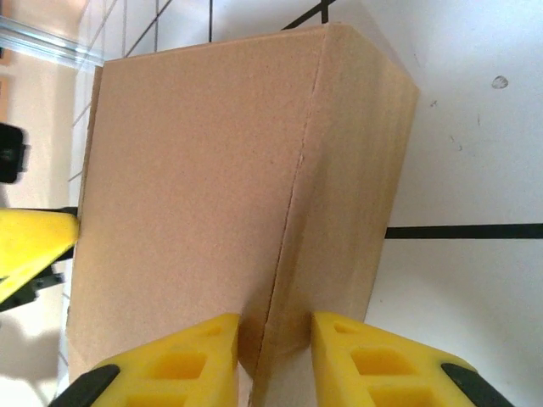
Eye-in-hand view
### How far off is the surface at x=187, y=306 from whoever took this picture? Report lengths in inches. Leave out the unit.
4.3

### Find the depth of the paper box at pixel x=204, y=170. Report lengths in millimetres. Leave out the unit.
105

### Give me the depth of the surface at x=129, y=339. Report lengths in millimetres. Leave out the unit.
136

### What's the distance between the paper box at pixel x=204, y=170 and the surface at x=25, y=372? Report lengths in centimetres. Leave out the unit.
75.9

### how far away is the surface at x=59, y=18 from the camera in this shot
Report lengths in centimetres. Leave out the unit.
61.5

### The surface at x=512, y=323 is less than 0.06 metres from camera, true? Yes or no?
no

